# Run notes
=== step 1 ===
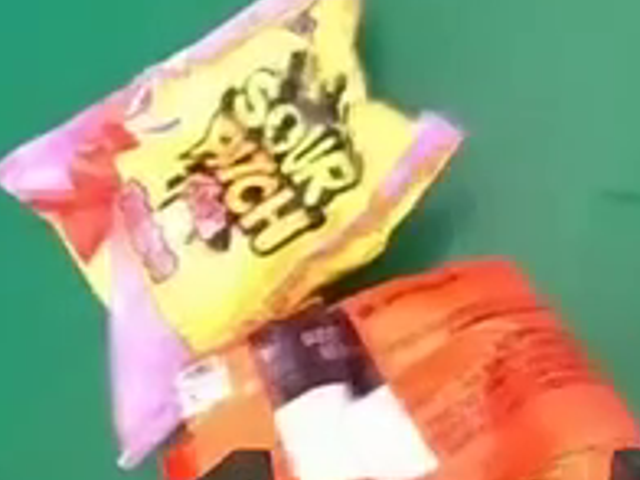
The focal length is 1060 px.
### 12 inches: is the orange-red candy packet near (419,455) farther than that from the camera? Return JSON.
{"value": false}

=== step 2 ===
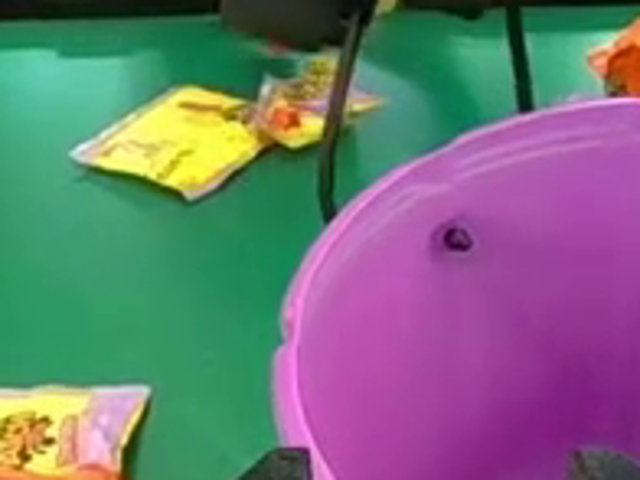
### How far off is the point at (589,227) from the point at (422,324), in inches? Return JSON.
{"value_in": 2.2}

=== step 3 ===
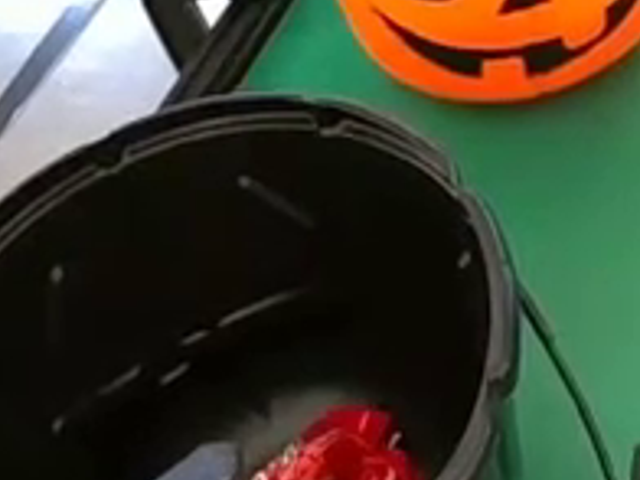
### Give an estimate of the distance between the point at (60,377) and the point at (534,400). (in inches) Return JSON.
{"value_in": 6.5}

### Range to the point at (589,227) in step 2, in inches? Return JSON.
{"value_in": 11.4}

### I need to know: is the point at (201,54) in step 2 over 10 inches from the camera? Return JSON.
{"value": true}

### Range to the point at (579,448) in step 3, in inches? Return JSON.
{"value_in": 14.1}

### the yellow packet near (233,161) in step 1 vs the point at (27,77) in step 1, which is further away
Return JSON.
{"value": "point at (27,77) in step 1"}

